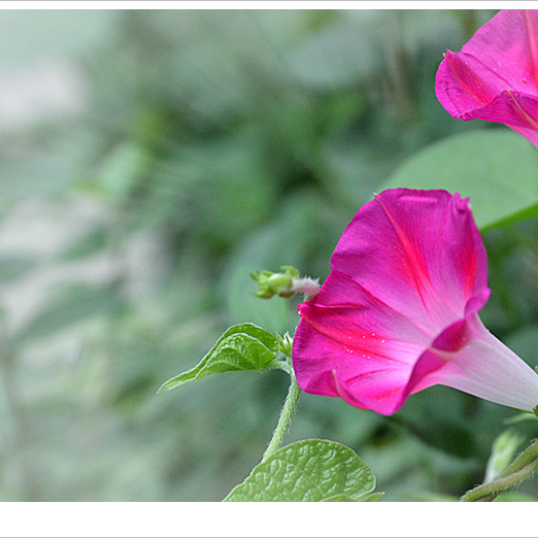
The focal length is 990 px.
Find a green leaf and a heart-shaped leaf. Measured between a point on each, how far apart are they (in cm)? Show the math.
Green leaf: pixel (504, 170), depth ≈ 34.6 cm
Heart-shaped leaf: pixel (309, 474), depth ≈ 22.7 cm
Gap across the image ≈ 9.9 cm
Depth gap = 34.6 - 22.7 = 11.9 cm
Straight-line distance = √(gap across the image² + depth gap²) = √(9.9² + 11.9²) = 15.5 cm
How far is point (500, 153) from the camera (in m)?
0.354
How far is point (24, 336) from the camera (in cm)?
46.4
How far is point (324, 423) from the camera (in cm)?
41.8
